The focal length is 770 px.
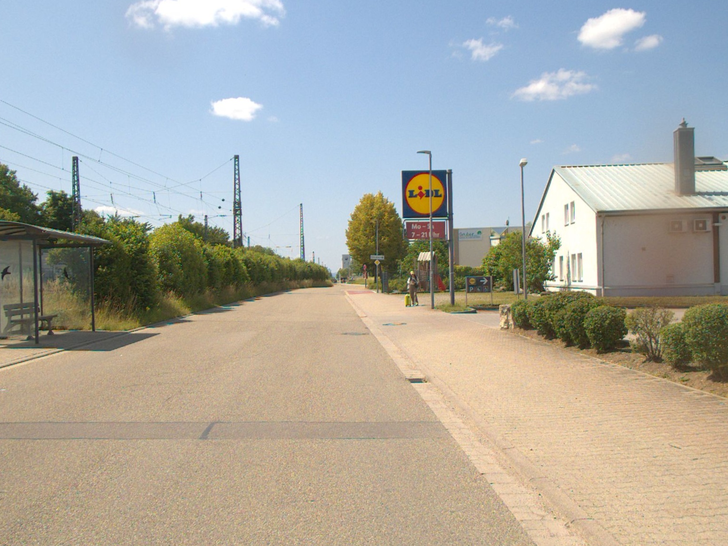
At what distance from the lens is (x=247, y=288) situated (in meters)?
57.9

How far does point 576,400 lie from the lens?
31.5ft

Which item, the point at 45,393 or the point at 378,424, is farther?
the point at 45,393

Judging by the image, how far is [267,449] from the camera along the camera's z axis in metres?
7.25

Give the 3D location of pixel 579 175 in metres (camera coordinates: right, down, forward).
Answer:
(12.43, -5.38, 44.60)

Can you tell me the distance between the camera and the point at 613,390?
1010 centimetres

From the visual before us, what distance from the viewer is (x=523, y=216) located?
3414cm

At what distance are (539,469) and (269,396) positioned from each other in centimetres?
489

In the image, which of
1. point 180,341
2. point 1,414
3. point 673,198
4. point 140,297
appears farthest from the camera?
point 673,198

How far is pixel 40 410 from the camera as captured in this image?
913cm

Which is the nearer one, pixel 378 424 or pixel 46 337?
pixel 378 424

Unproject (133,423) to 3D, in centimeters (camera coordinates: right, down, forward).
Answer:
(-254, 158, 837)

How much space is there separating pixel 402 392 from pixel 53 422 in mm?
4724

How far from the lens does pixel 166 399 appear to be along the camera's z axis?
9.99m

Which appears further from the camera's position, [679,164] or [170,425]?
[679,164]

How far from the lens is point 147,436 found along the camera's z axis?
7.69 m

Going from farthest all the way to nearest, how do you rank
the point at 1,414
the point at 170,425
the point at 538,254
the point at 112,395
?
the point at 538,254 > the point at 112,395 > the point at 1,414 > the point at 170,425

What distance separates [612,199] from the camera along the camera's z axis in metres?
38.5

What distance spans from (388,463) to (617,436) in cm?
238

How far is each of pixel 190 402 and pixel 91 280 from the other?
1486 cm

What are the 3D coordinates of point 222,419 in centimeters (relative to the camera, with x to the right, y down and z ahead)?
(-161, 159, 865)

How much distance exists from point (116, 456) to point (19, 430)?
177cm

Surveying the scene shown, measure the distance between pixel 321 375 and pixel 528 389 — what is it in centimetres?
367
